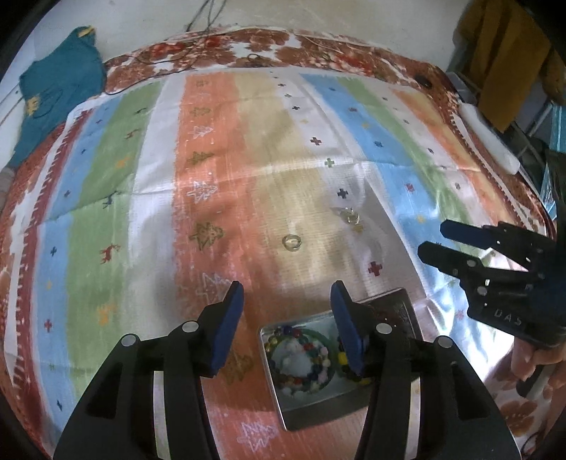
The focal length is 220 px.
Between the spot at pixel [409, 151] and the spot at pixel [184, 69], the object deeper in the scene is the spot at pixel [184, 69].
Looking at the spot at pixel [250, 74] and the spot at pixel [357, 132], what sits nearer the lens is the spot at pixel [357, 132].
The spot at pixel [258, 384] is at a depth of 17.4 cm.
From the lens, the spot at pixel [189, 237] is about 23.8 cm away.
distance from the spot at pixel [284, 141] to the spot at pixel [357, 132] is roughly 16.3 cm
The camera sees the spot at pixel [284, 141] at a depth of 33.5 cm.
